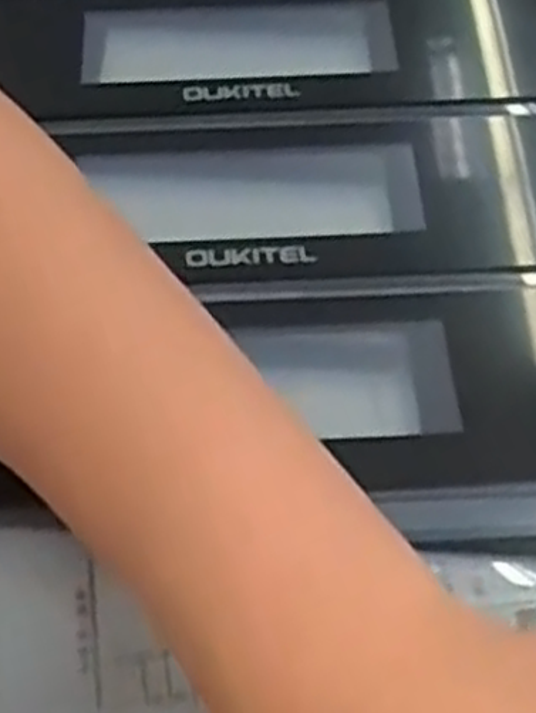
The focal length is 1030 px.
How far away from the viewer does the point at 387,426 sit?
314 millimetres

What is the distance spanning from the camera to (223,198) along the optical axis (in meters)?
0.348

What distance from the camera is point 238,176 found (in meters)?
0.354

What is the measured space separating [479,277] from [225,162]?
96 millimetres

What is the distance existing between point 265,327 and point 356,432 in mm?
45

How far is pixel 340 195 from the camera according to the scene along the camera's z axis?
0.349 m

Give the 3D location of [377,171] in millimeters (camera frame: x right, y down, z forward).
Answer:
(38, -64, 353)

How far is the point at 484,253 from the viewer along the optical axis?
1.098ft

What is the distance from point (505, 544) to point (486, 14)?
0.648 feet

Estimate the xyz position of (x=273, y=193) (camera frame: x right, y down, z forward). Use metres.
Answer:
(0.002, -0.056, 0.350)

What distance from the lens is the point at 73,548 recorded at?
302 mm

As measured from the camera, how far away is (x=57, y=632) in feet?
0.976

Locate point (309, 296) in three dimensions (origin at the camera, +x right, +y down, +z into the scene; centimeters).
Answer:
(1.3, -2.0, 33.5)

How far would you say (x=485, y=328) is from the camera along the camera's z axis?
0.325m

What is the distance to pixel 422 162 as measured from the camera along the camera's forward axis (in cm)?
35.2

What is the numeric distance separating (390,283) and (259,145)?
0.072 metres
